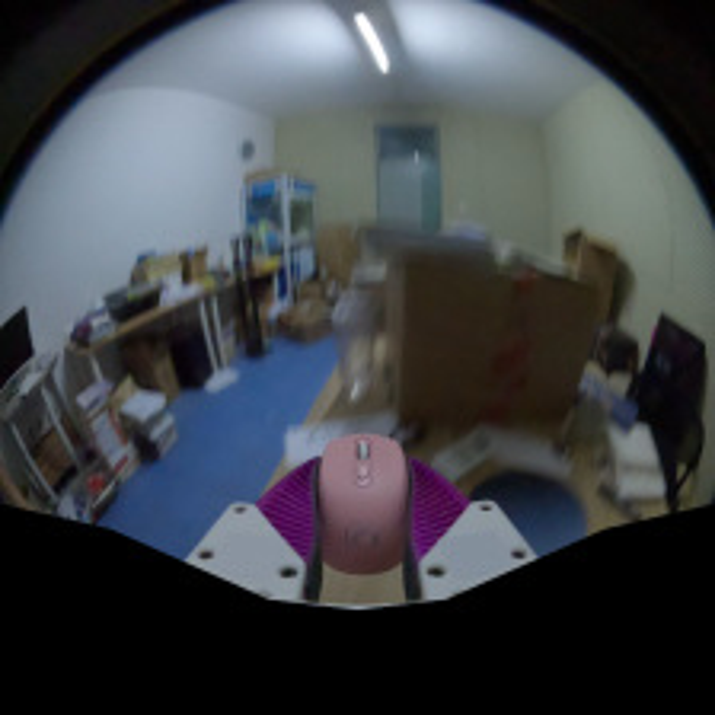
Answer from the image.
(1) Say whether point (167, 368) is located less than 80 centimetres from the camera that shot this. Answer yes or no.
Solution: no
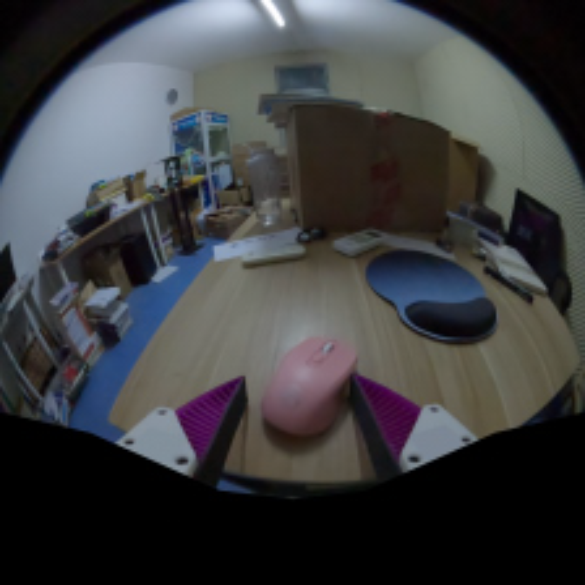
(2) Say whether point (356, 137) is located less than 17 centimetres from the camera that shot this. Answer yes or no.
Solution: no
